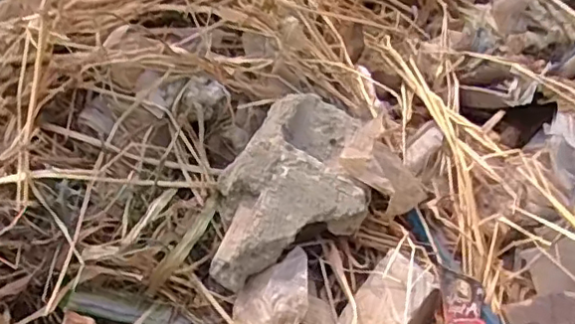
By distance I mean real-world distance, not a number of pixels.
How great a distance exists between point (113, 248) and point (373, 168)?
0.336m

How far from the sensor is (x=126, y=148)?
2.578 feet

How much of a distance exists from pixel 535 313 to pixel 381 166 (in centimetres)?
26.0

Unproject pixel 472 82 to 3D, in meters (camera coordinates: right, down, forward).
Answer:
(0.285, -0.122, 0.924)

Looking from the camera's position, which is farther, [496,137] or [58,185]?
[496,137]

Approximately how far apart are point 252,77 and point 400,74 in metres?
0.251

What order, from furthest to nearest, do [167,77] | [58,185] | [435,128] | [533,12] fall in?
[533,12] → [435,128] → [167,77] → [58,185]

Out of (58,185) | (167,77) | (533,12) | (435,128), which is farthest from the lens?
(533,12)

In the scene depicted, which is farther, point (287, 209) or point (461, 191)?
point (461, 191)

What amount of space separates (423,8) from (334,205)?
0.619 meters

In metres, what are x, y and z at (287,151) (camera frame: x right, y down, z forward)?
(-0.001, -0.013, 0.756)

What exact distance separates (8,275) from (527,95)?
742mm

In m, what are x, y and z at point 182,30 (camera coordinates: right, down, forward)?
(-0.152, -0.190, 0.865)

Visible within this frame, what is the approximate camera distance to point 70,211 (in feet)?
2.447

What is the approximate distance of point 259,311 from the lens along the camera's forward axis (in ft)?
2.354

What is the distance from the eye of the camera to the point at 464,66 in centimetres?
94.3

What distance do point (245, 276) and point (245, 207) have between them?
0.089 m

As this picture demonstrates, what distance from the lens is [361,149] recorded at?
0.775m

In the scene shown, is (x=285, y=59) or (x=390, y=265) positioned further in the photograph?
(x=285, y=59)

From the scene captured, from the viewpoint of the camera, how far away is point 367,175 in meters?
0.762

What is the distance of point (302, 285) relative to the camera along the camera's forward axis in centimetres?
72.5

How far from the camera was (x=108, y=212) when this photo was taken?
75.9cm

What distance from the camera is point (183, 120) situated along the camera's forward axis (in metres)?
0.822
